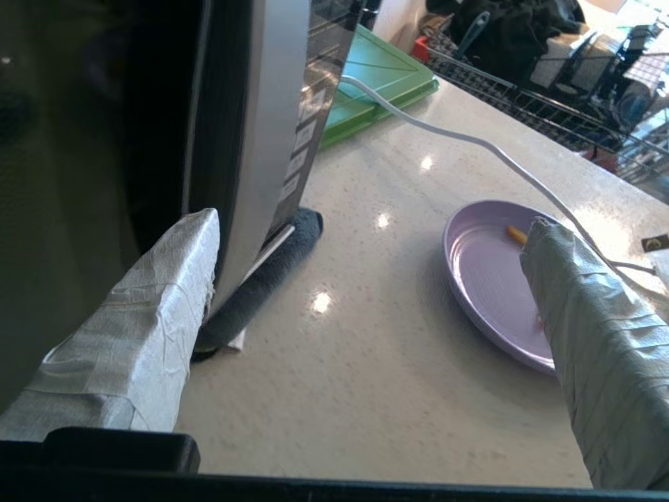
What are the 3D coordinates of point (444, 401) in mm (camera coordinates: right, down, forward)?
(76, 104, 310)

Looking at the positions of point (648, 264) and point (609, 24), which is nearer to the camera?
point (648, 264)

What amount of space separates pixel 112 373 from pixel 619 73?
3.788ft

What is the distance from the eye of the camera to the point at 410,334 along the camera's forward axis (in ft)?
1.11

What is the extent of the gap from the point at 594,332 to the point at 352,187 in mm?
355

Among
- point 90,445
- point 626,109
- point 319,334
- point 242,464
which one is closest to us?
point 90,445

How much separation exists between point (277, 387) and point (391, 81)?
450 millimetres

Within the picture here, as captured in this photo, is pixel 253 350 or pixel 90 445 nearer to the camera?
pixel 90 445

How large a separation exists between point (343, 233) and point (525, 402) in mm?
194

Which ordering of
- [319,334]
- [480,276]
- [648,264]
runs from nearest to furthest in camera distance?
[319,334]
[480,276]
[648,264]

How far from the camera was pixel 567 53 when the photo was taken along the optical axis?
986 millimetres

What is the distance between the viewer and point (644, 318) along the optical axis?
88 millimetres

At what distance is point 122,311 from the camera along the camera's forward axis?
8.5 centimetres

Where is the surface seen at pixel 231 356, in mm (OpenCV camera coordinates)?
(-66, 67, 284)

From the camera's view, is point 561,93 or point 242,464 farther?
point 561,93

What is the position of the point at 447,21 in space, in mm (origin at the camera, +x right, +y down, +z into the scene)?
(281, -571, 1118)

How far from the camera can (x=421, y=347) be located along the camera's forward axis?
0.33 metres

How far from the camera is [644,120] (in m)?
1.04

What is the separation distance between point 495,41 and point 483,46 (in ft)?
0.09

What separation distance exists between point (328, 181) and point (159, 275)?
0.34m

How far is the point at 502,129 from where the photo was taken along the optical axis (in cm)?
64.7

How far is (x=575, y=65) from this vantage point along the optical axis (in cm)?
101.0

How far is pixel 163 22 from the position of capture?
13.9 centimetres
